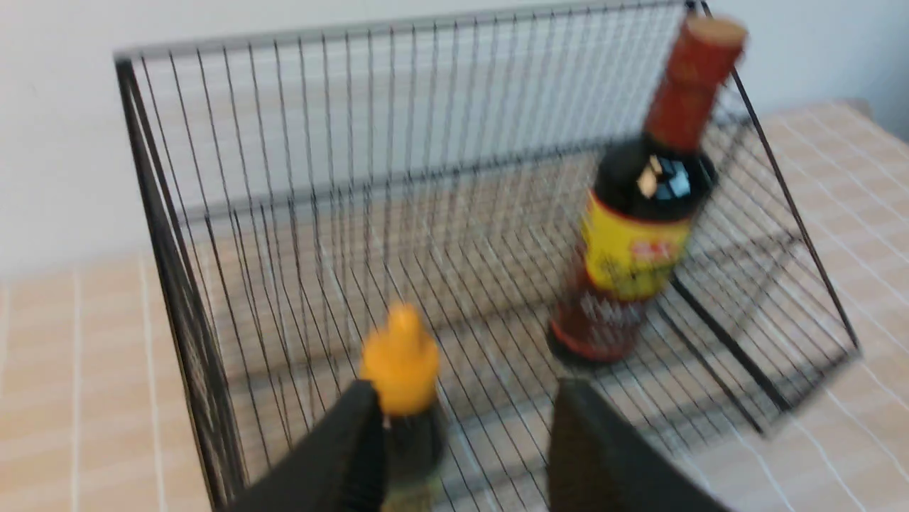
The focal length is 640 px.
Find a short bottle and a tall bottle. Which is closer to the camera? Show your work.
Short bottle: pixel (399, 367), depth ≈ 28.3 cm
Tall bottle: pixel (655, 180), depth ≈ 34.5 cm
Depths: 28.3 < 34.5
Answer: short bottle
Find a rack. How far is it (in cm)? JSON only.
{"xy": [367, 155], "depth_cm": 53.2}
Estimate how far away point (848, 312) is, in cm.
57.4
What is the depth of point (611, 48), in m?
0.57
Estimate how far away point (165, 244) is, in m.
0.32
